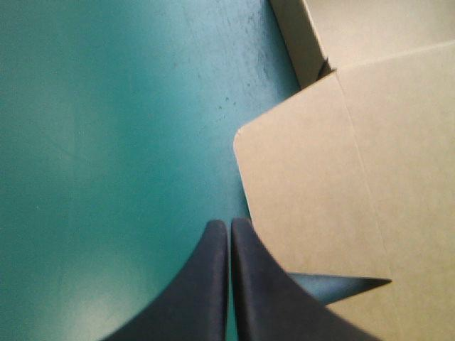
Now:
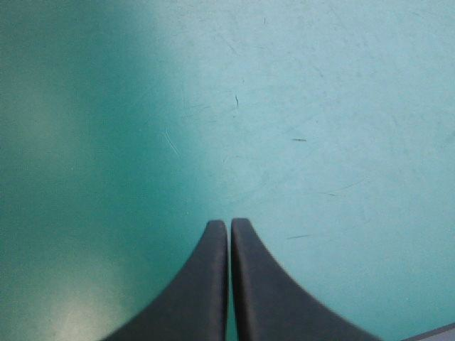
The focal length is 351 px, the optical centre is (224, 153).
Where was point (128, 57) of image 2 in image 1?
[178, 192]
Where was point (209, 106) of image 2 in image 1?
hidden
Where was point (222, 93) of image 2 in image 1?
hidden
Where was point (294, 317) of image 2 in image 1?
on the gripper
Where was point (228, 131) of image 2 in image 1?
hidden
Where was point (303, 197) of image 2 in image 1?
hidden
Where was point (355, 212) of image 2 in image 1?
hidden
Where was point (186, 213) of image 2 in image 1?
hidden
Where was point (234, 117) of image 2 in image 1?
hidden
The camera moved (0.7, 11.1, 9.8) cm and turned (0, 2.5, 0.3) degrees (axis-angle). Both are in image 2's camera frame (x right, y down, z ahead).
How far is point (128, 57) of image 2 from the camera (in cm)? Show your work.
Same point in image 1: (178, 192)
Lens distortion: small
Corrected for the turn = (178, 192) rotated by (0, -2.5, -0.3) degrees = (163, 193)
Disparity in y = 193 - 57 = 136 px
Pixels from centre = 193 - 153 = 40 px
Depth = (focal length * move down - pixels from centre * move ahead) / disparity = (351 * 11.1 - 40 * 9.8) / 136 = (3896.1 - 392) / 136 = 3504.1 / 136 = 25.8 cm
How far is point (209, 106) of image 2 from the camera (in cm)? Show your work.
Same point in image 1: hidden, so can't triangulate
Estimated depth ≈ 24.4 cm
